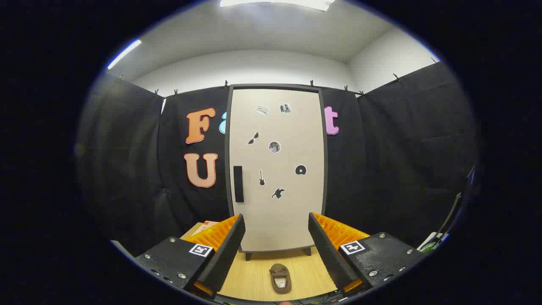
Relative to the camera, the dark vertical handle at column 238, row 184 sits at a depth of 45 centimeters.
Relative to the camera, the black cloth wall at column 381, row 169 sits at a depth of 86 centimeters.
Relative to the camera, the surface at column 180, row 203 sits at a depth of 93 centimeters.
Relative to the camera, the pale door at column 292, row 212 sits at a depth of 48 centimeters.
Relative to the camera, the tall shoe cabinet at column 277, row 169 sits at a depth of 47 centimeters.
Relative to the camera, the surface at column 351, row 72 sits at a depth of 118 centimeters.
